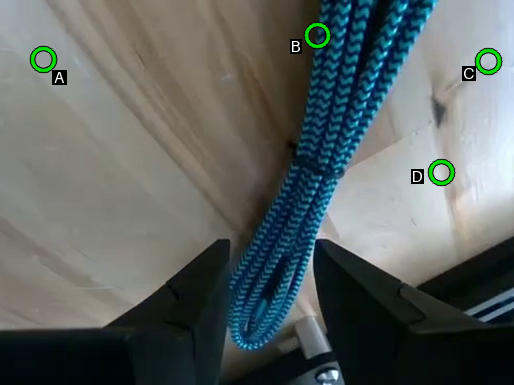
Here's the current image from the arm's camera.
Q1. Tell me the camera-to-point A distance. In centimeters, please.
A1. 7.4 cm

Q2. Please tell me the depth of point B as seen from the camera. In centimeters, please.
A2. 8.4 cm

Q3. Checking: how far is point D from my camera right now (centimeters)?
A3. 12.8 cm

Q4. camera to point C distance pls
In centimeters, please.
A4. 10.5 cm

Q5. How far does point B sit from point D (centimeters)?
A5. 7.5 cm

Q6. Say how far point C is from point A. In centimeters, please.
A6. 12.0 cm

